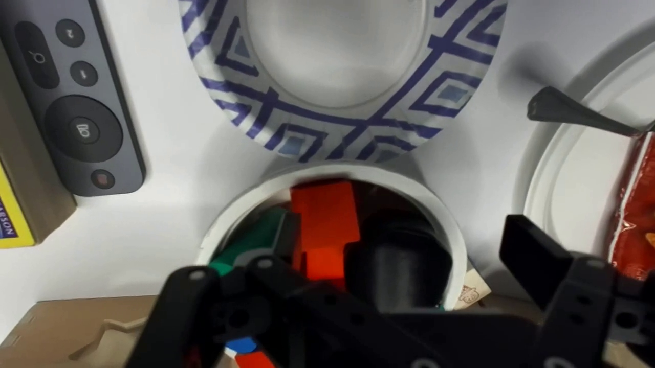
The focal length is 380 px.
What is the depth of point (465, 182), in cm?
26.0
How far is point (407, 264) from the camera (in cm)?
18.6
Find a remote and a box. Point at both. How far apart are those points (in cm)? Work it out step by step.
Remote: at (53, 37), depth ~ 18.4 cm
Box: at (37, 202), depth ~ 19.4 cm
Offset across the image ~ 8.3 cm
Depth offset = 19.4 - 18.4 = 1.0 cm
Distance = sqrt(offset across the image**2 + depth offset**2) = sqrt(8.3**2 + 1.0**2) = 8.4 cm
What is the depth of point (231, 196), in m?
0.242
